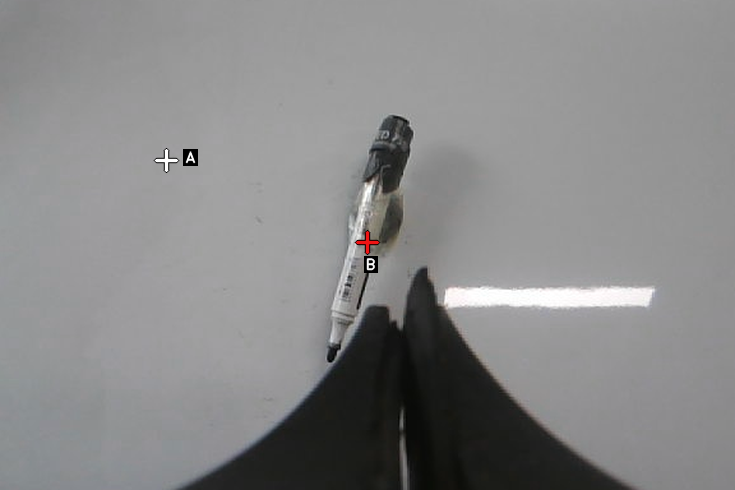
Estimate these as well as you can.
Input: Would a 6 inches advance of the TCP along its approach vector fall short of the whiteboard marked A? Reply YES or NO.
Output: YES.
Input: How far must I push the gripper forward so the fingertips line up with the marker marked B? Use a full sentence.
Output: The forward distance from the fingertips along the tool axis to the marker marked B is 8.5 inches.
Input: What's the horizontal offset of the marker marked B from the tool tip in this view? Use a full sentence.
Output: I need to move sideways to line up with the marker marked B, and the move is 0.7 inches left.
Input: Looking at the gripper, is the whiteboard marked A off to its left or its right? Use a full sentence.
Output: To bring the tool in line with the whiteboard marked A, nudge it left.
